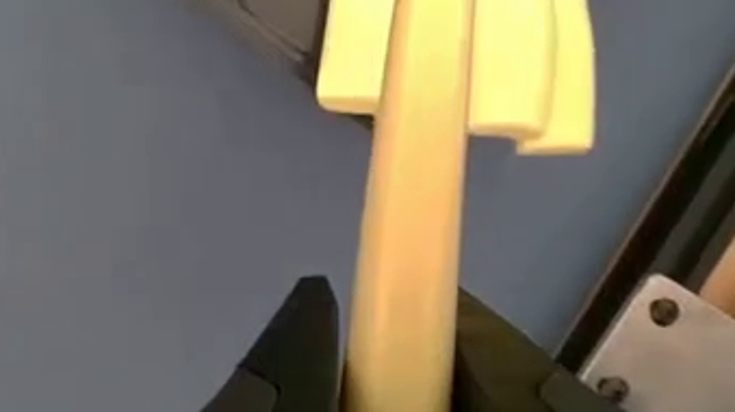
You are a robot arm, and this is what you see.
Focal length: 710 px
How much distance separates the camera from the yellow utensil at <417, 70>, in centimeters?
8.6 centimeters, roughly.
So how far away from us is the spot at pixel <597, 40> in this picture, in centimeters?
Its depth is about 23.7 centimeters.
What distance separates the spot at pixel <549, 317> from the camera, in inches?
Close to 9.7 inches.
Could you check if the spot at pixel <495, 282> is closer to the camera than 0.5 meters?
Yes
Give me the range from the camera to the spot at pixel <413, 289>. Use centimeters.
The depth is 7.8 centimeters.
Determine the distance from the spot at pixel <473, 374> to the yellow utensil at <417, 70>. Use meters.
0.036 meters or so.
